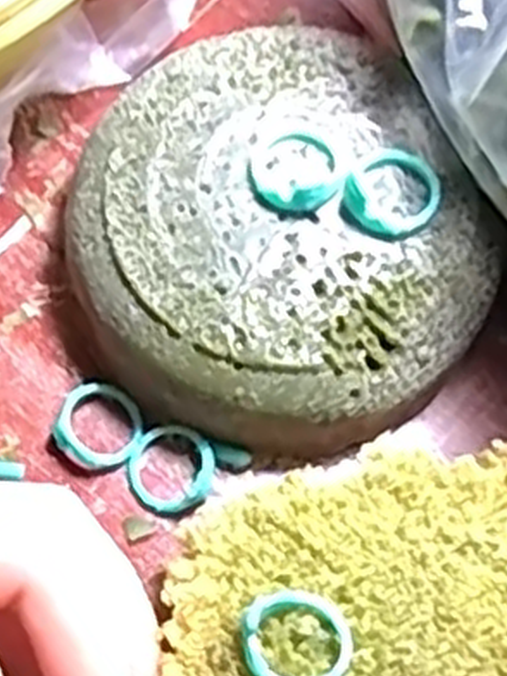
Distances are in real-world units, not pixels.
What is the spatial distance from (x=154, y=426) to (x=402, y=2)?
0.113 meters

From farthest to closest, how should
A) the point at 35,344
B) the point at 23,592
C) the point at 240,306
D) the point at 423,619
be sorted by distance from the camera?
the point at 35,344, the point at 240,306, the point at 423,619, the point at 23,592

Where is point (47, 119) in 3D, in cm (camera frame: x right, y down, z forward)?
(-5.8, -6.1, 29.6)

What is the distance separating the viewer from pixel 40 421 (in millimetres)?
265

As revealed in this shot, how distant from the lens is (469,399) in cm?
27.5

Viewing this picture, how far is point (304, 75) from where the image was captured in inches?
10.49

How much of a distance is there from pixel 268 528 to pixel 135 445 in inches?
1.95

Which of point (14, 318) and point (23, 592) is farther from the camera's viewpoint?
point (14, 318)

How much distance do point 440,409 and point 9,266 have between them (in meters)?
0.120

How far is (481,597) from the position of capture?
0.723ft

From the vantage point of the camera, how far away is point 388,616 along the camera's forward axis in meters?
0.215

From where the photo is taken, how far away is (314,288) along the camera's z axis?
0.805ft

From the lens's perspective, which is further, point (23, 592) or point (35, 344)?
point (35, 344)

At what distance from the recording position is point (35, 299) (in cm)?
27.8

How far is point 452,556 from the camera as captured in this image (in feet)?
0.741

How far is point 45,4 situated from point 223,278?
2.75 inches

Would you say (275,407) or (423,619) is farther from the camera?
(275,407)

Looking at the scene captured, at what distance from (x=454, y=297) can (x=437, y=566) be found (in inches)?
2.56

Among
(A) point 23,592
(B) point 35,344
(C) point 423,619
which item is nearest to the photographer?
(A) point 23,592

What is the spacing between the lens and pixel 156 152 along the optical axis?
0.842ft

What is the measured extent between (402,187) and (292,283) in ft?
0.118

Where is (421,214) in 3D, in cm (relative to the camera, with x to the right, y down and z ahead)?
(3.8, -2.8, 25.1)

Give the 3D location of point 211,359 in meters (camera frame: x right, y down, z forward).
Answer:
(-0.010, 0.005, 0.241)
